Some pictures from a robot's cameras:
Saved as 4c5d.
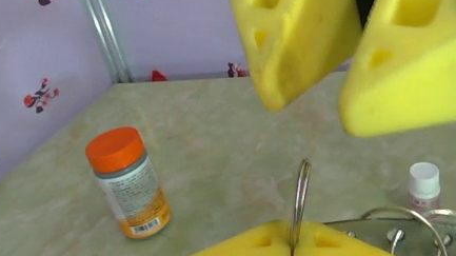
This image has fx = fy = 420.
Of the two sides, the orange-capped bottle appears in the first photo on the left.
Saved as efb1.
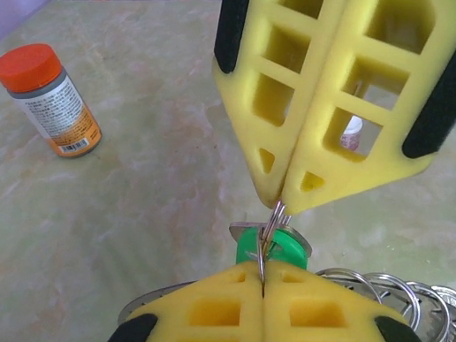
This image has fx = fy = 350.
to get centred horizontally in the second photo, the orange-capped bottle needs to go right.
